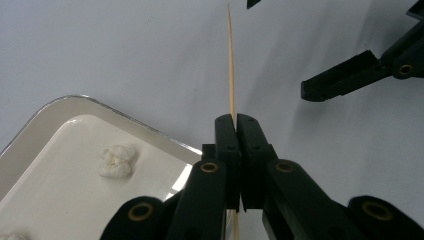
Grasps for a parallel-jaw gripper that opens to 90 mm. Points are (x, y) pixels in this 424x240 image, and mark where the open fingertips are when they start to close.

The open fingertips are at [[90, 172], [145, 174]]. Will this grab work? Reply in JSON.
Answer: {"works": true}

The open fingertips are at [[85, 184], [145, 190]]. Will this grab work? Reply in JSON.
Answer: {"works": false, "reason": "slips"}

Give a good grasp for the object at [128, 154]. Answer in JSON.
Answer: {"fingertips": [[91, 160], [149, 162]]}

